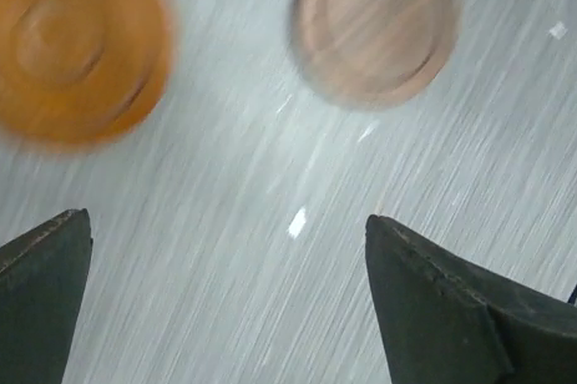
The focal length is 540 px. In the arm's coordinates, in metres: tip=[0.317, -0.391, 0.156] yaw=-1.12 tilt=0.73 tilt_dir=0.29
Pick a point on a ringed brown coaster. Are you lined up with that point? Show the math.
Ringed brown coaster: at (57, 31)
Where the gripper would land if lowered vertically: (191, 151)
Error right in the image: about -0.063 m
Error up in the image: about 0.060 m
Image right, in the arm's axes = (cos(yaw), sin(yaw)) = (cos(-1.12), sin(-1.12)) = (0.436, -0.900)
Image up, in the arm's axes = (-sin(yaw), cos(yaw)) = (0.900, 0.436)
Move = error right * image right + error up * image up = -0.063 * (0.436, -0.900) + 0.060 * (0.900, 0.436) = (0.027, 0.083) m
Goal = tip + move = (0.317, -0.391) + (0.027, 0.083) = (0.344, -0.308) m
Distance to move = sqrt(0.027^2 + 0.083^2) = 0.087 m
Lined up (within 0.02 m)? 0.087 >= 0.02, so no
